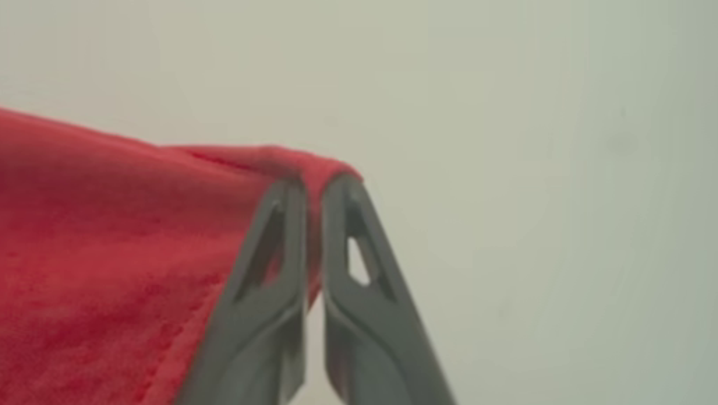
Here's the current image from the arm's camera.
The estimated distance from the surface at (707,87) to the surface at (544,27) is 10.0 centimetres.
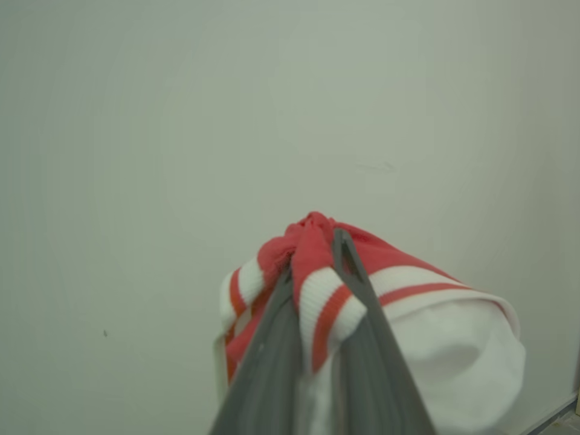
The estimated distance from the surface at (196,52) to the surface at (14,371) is 45.7 centimetres.
